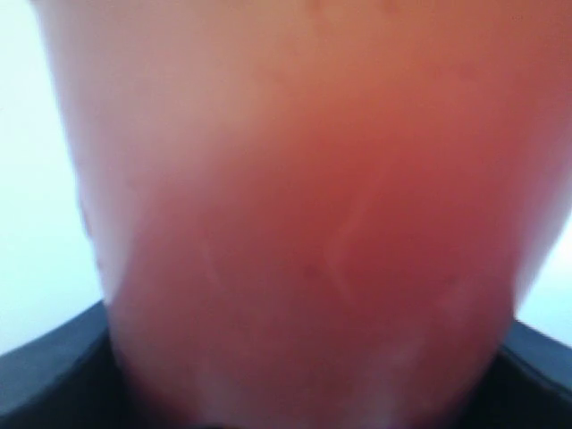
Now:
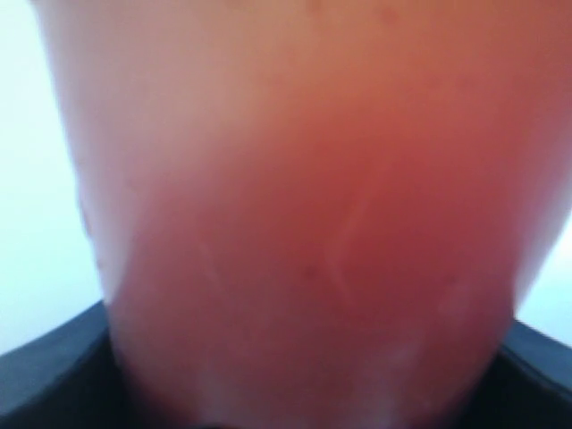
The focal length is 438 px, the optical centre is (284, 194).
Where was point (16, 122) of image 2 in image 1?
[20, 128]
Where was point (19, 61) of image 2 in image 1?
[23, 68]
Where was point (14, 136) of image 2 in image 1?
[19, 142]
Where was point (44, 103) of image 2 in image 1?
[48, 109]
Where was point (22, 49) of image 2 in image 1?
[27, 56]
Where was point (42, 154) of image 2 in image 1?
[46, 159]
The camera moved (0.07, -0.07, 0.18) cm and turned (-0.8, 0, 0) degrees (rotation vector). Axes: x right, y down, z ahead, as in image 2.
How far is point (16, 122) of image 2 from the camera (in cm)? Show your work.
In image 1: (20, 128)
Lens distortion: small
Corrected for the turn = (20, 128) rotated by (0.8, 0, 0) degrees = (19, 122)
Shift in x = 19 − 16 = 3 px, too small to triangulate
Depth ≈ 21.3 cm
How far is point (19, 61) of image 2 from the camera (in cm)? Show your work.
In image 1: (23, 68)
Lens distortion: small
Corrected for the turn = (23, 68) rotated by (0.8, 0, 0) degrees = (22, 61)
Shift in x = 22 − 19 = 3 px, too small to triangulate
Depth ≈ 24.4 cm
